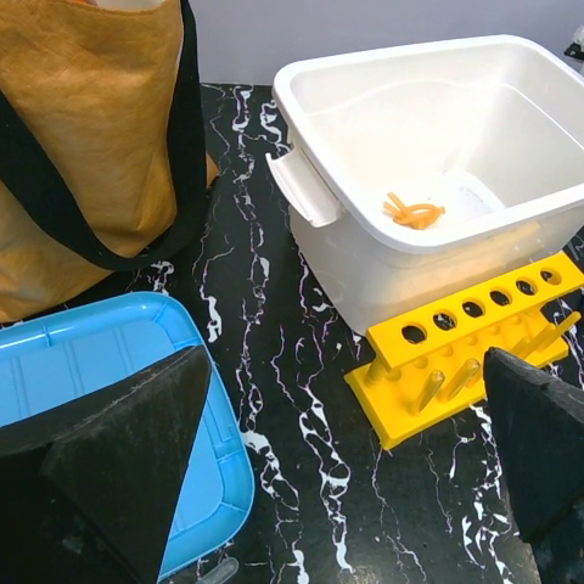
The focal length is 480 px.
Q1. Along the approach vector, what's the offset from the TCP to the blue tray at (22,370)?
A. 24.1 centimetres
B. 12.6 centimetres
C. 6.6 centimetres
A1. B. 12.6 centimetres

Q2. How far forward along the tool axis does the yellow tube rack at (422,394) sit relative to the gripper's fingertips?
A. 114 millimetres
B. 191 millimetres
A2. A. 114 millimetres

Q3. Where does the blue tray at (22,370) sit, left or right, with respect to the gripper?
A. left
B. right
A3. A. left

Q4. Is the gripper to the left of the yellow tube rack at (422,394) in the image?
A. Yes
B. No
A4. A. Yes

